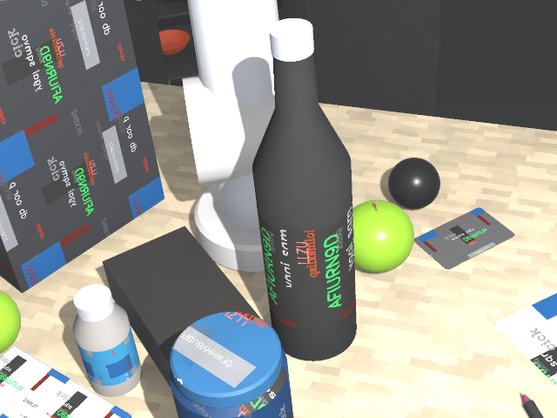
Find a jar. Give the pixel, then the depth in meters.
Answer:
(230, 369), 0.587 meters

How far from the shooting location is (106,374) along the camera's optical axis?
2.387 feet

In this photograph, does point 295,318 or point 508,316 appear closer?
point 295,318

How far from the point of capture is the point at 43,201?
2.715ft

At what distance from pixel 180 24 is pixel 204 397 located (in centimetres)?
182.8

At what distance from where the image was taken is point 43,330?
0.81 meters

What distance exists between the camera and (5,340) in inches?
30.36

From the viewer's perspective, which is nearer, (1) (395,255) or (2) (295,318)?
(2) (295,318)

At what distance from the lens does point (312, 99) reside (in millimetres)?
621

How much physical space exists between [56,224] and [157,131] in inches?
9.48

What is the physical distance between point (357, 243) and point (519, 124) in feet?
4.67

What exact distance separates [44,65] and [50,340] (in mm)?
250

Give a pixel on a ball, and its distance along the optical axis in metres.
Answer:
[413,183], 0.869 metres

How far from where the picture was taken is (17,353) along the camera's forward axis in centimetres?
68.7

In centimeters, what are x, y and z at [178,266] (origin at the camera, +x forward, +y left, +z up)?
(79.3, 9.0, -5.3)

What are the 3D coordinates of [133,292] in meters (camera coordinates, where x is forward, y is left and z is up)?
(0.773, 0.128, -0.073)

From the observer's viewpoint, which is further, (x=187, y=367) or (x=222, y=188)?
(x=222, y=188)

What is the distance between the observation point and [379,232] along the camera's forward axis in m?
0.80

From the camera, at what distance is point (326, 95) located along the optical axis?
7.120 ft
